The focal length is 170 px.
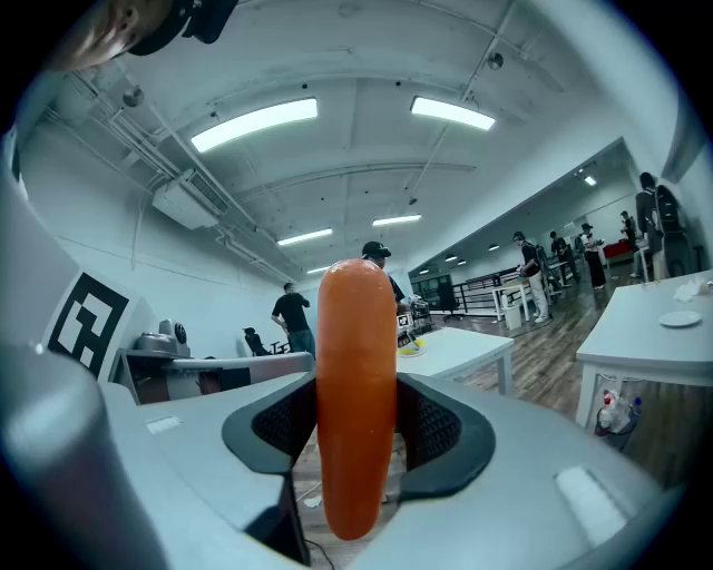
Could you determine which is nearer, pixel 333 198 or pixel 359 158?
pixel 359 158

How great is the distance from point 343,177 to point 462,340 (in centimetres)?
303.8

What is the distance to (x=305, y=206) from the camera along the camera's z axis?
3.260 metres

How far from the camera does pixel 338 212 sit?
3797 mm

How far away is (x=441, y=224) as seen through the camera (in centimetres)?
422.6

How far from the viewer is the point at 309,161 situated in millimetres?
2126

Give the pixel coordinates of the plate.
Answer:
[677, 321]

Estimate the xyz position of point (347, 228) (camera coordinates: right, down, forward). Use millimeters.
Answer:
(-251, -1623, 4672)

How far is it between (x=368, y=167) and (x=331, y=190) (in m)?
0.917

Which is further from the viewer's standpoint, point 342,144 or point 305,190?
point 305,190

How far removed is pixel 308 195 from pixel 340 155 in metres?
1.094

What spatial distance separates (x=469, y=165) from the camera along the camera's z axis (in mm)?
2576

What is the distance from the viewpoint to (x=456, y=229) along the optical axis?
3.753 meters

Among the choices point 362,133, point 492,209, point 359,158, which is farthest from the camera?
point 492,209

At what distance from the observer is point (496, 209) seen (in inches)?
99.95

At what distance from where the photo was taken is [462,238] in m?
3.639

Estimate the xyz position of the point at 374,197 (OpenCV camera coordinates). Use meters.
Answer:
(0.430, -1.991, 3.552)

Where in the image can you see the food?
(358,379)

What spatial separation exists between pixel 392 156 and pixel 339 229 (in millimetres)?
2574
